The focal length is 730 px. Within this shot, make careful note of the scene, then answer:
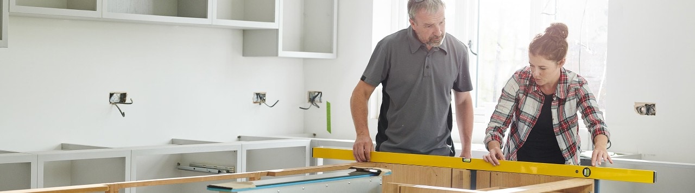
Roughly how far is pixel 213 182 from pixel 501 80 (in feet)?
5.89

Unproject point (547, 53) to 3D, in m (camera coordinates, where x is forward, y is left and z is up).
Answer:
(2.09, -0.57, 0.12)

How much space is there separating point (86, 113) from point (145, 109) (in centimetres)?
32

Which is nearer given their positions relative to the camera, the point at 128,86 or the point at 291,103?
the point at 128,86

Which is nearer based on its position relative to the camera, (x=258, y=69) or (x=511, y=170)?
(x=511, y=170)

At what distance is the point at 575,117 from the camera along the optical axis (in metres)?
2.13

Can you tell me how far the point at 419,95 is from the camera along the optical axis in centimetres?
237

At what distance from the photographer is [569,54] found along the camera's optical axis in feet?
12.0

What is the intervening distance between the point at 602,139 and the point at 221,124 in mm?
2477

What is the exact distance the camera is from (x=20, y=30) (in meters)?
3.20

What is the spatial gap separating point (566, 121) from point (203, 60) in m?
2.32

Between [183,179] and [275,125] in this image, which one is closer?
[183,179]

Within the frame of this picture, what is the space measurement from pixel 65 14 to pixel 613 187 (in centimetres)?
239

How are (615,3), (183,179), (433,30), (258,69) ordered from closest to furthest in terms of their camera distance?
(183,179) < (433,30) < (615,3) < (258,69)

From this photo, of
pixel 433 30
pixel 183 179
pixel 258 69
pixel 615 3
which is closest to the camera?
pixel 183 179

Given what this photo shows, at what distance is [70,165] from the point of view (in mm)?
3387

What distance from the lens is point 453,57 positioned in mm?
2432

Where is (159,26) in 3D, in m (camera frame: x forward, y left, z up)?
(3.74, 0.96, 0.36)

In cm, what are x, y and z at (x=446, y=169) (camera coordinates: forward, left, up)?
(219, -30, -22)

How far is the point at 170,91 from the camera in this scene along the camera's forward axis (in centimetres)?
381

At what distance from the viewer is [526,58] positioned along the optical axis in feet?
12.6

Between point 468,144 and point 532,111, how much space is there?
36cm

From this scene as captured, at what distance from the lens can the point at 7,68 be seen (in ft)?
10.4
